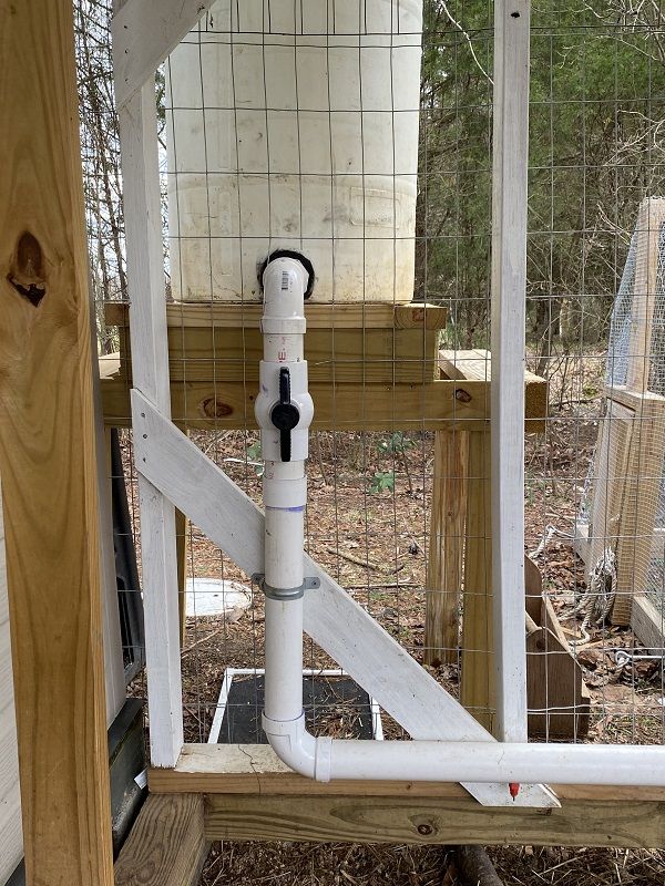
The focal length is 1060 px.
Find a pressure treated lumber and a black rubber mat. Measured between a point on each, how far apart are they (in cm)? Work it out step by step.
Pressure treated lumber: at (319, 607), depth ~ 169.3 cm
Black rubber mat: at (318, 703), depth ~ 222.3 cm
Gap across the image ~ 28.6 cm
Depth gap = 222.3 - 169.3 = 53.0 cm
Distance = sqrt(gap across the image**2 + depth gap**2) = sqrt(28.6**2 + 53.0**2) = 60.2 cm
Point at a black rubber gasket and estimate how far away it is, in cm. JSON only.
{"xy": [296, 258], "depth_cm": 165.4}
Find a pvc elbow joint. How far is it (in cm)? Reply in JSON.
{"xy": [299, 748], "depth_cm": 165.9}
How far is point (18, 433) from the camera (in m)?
1.24
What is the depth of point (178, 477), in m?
1.65
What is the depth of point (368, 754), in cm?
165.1
